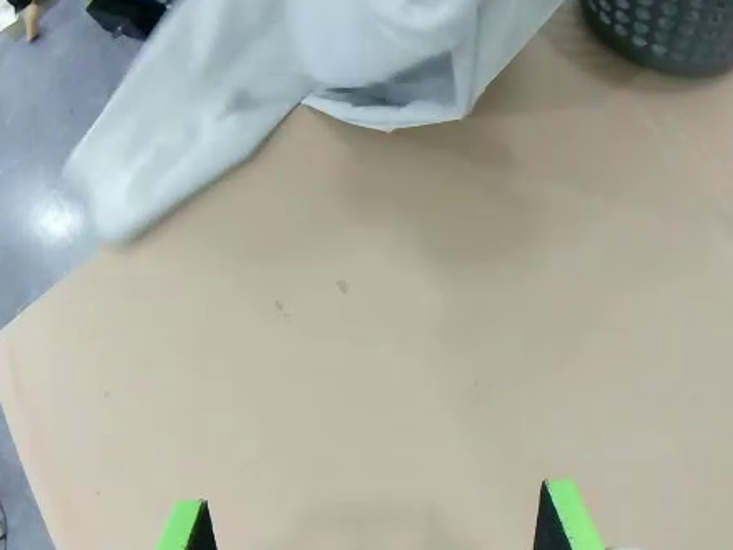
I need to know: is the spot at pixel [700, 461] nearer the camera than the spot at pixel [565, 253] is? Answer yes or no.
Yes.

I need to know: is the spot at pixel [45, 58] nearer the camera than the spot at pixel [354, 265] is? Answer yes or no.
No.

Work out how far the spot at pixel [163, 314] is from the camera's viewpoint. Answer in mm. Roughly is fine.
That's 535 millimeters.

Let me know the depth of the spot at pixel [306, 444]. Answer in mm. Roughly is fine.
471 millimeters.

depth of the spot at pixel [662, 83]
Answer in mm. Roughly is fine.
It's roughly 506 millimeters from the lens.

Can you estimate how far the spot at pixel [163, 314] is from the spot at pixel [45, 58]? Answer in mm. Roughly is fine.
The distance is about 2012 millimeters.

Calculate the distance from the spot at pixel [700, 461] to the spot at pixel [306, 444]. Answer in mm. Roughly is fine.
Close to 317 millimeters.

